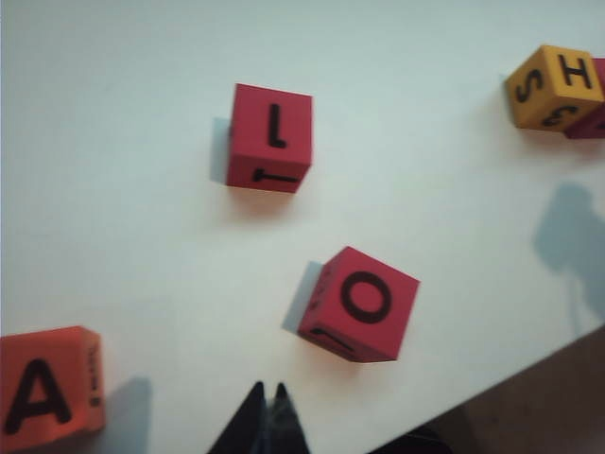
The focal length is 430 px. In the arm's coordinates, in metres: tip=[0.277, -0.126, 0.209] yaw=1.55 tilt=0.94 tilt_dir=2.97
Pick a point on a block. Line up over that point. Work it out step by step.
Block: pixel (46, 393)
Where the gripper would land: (231, 409)
Gap right in the picture ≈ -0.086 m
Gap up in the picture ≈ 0.003 m
Picture right, in the arm's axes = (cos(yaw), sin(yaw)) = (cos(1.55), sin(1.55)) = (0.021, 1.000)
Picture up, in the arm's axes = (-sin(yaw), cos(yaw)) = (-1.000, 0.021)
Move = gap right × picture right + gap up × picture up = -0.086 × (0.021, 1.000) + 0.003 × (-1.000, 0.021) = (-0.005, -0.086) m
Target = tip + move = (0.277, -0.126) + (-0.005, -0.086) = (0.272, -0.212) m
Distance to move = √((-0.005)² + (-0.086)²) = 0.086 m
Lined up before the move (within 0.02 m)? 0.086 ≥ 0.02, so no
